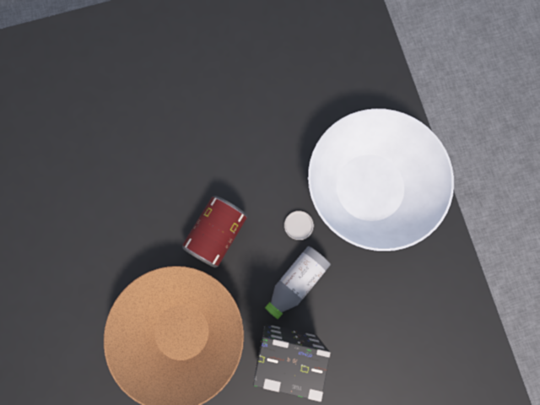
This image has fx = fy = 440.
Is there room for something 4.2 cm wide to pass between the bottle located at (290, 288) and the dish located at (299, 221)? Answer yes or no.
No.
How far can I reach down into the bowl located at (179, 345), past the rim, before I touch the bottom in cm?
6.5
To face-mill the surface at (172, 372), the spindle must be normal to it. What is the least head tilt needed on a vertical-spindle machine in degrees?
43
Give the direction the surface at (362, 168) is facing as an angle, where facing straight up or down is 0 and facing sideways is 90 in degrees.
0
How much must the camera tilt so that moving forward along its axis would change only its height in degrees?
10
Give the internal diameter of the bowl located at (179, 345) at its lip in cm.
22.8
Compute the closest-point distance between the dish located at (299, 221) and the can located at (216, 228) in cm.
7.3
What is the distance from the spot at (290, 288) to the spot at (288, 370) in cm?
17.0
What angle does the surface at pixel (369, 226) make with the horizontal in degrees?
47
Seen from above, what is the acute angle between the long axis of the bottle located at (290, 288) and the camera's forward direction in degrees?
41
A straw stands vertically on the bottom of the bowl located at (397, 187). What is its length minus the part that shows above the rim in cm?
8.1
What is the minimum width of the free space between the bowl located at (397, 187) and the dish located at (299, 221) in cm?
4.3
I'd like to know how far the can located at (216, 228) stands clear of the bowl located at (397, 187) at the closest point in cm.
12.3
